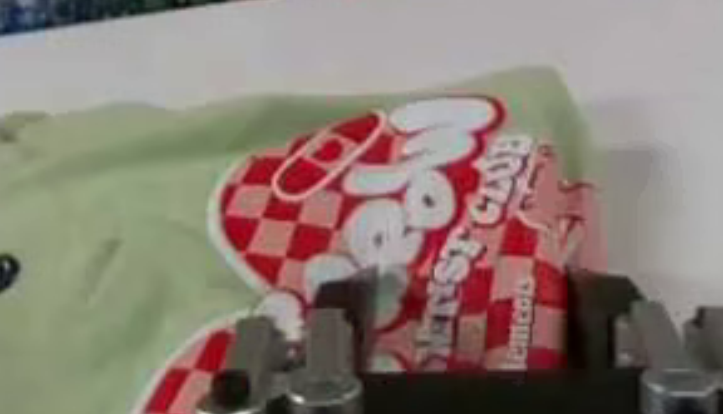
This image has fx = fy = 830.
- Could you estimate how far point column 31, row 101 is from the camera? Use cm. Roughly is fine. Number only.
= 44
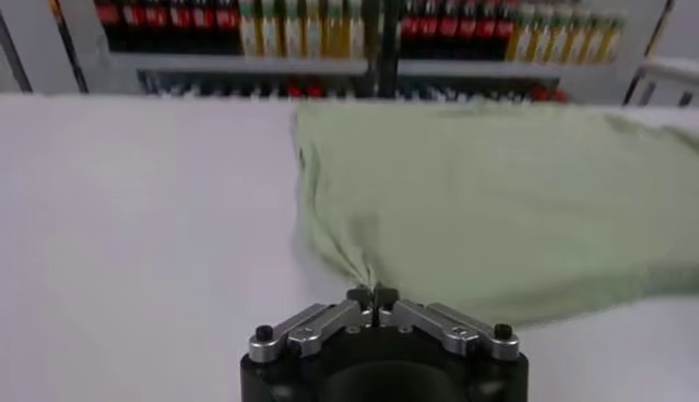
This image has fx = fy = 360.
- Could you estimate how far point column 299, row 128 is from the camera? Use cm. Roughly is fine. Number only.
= 50
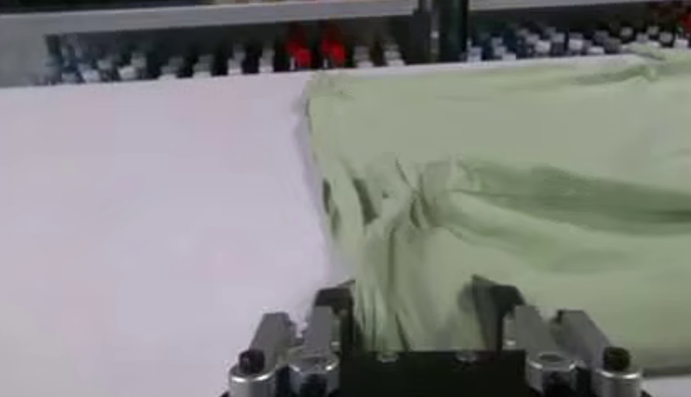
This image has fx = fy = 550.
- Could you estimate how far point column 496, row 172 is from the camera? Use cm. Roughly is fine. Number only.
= 32
